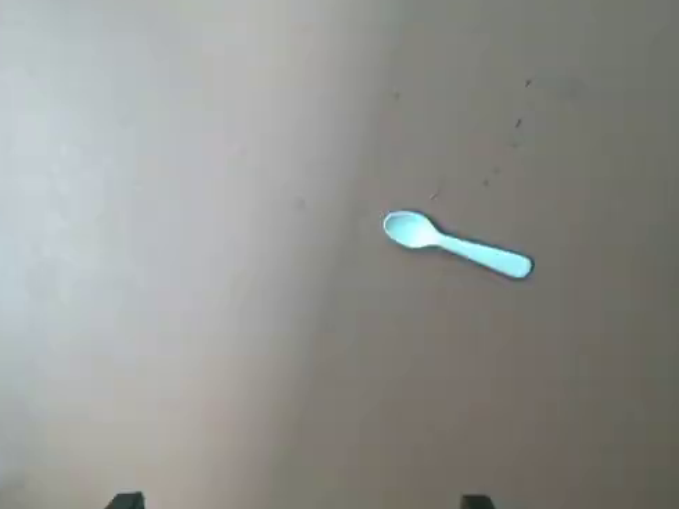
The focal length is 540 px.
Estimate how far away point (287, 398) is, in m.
0.60
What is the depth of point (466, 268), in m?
0.55
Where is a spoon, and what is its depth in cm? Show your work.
Location: (457, 246)
Endpoints: (382, 219), (532, 269)
Span in the image = √((532 − 382)² + (269 − 219)²) = 158 px
Physical span ≈ 16.1 cm
Depth = focal length × physical span ÷ span in the image = 540 × 16.1 ÷ 158 = 55.0 cm
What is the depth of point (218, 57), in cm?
48.8
